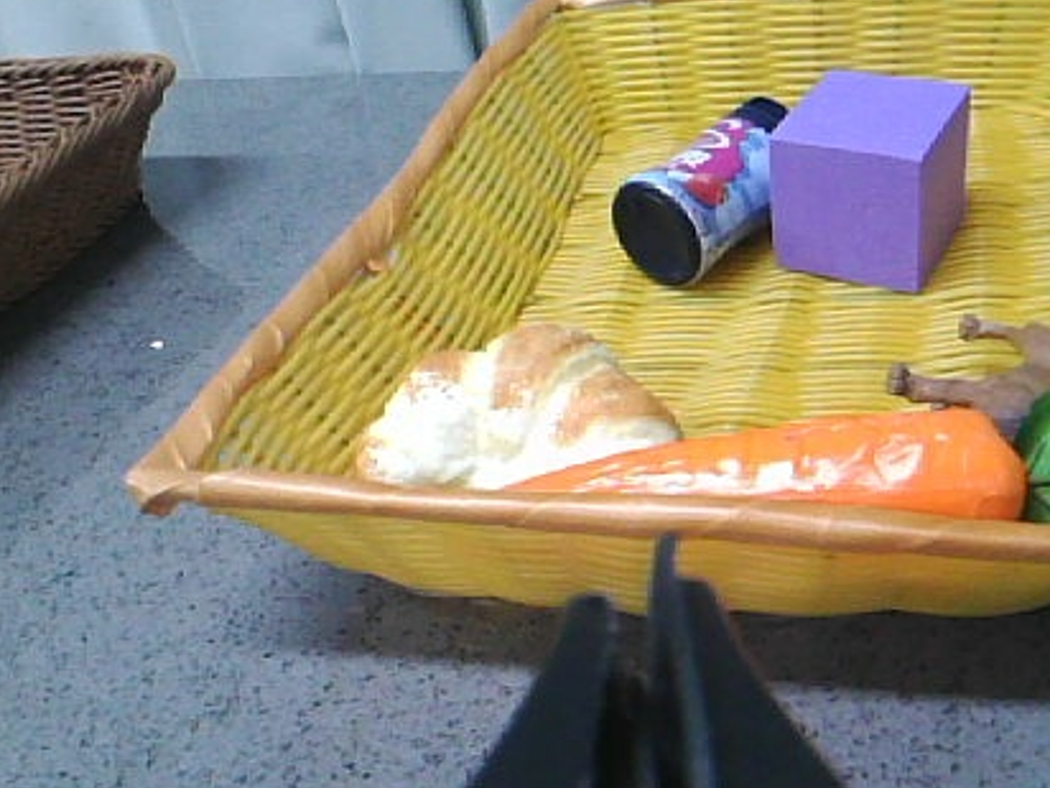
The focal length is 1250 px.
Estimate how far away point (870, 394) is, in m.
0.425
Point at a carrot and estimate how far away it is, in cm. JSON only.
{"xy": [946, 462], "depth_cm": 30.1}
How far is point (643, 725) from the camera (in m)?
0.096
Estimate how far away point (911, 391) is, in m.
0.369
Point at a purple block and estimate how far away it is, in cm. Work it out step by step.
Location: (867, 156)
Endpoints: (862, 282), (872, 76)
Size in pixels = sqrt((872 - 862)^2 + (282 - 76)^2) = 206 px
True size ≈ 8.1 cm
Distance from the camera = focal length * true size / size in pixels = 1250 * 8.1 / 206 = 49.2 cm
